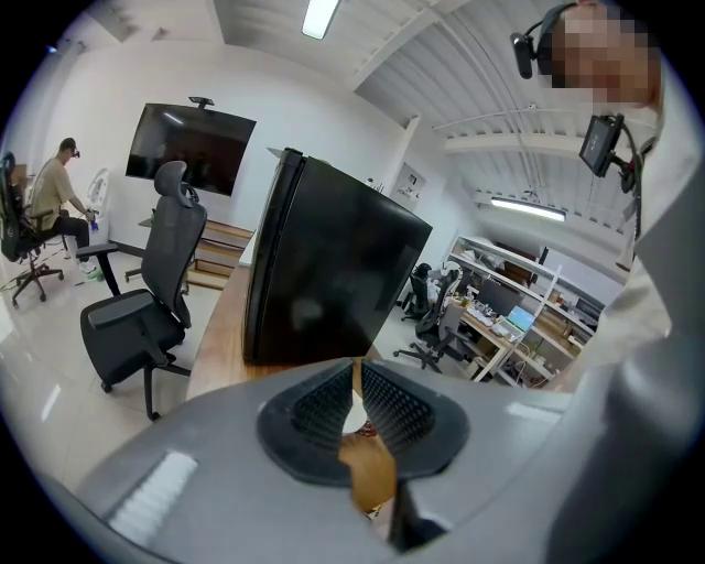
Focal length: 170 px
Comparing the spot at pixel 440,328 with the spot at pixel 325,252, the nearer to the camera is the spot at pixel 325,252.
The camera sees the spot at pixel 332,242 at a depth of 30.7 centimetres.
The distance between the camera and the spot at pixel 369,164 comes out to 183.9 centimetres.
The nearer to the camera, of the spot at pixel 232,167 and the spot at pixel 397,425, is the spot at pixel 397,425.
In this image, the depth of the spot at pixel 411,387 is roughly 7.0 centimetres.
